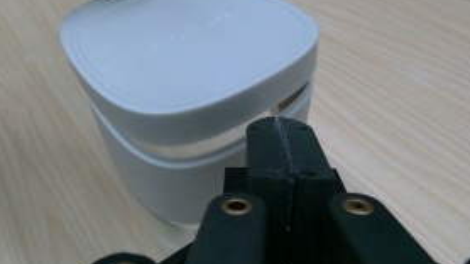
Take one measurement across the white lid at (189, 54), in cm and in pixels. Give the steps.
Actual size ≈ 7.7 cm
Edge pixels: (87, 90), (304, 15)
Size in the image = √((304 - 87)² + (90 - 15)²) = 230 px
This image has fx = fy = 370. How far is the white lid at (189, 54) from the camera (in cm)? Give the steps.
Depth = focal length × actual size / size in the image = 370 × 7.7 / 230 = 12.4 cm
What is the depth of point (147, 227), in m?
0.201
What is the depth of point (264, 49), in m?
0.118
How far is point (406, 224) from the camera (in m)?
0.204
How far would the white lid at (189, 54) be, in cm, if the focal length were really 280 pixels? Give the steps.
Depth = focal length × actual size / size in the image = 280 × 7.7 / 230 = 9.4 cm
